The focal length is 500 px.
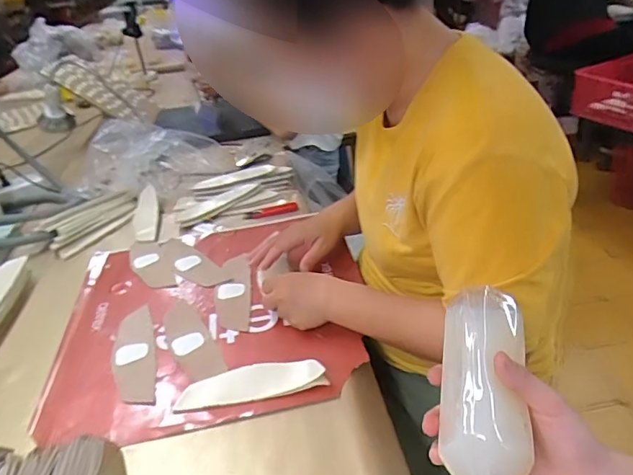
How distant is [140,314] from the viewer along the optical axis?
696 millimetres

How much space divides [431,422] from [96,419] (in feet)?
1.30

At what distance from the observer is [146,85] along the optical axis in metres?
1.74

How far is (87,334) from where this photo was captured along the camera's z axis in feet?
2.24

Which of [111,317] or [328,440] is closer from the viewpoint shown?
[328,440]

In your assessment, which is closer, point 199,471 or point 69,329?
point 199,471

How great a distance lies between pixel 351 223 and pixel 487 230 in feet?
1.02

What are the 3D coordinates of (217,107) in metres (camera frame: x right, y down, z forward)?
(-0.263, -0.347, 1.336)

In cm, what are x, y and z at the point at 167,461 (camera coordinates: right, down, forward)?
(-15.0, 22.6, 51.6)

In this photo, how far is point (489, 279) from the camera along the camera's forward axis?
494mm

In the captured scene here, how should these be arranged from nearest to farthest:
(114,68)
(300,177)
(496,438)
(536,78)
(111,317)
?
(496,438), (111,317), (300,177), (114,68), (536,78)

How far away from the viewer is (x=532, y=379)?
1.088 ft

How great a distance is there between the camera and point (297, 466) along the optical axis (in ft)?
1.61

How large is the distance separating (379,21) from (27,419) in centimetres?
60.5

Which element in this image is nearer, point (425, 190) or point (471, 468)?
point (471, 468)

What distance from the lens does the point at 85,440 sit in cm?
48.8

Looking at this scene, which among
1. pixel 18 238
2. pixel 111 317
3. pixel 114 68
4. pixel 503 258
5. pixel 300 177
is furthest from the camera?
pixel 114 68

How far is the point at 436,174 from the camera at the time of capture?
0.48 metres

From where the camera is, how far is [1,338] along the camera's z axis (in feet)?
2.27

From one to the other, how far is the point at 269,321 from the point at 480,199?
0.33 metres

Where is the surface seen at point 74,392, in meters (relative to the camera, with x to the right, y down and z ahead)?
(-0.283, 0.181, 0.602)

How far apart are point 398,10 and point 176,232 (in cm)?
53.0

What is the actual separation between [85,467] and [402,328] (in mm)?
340
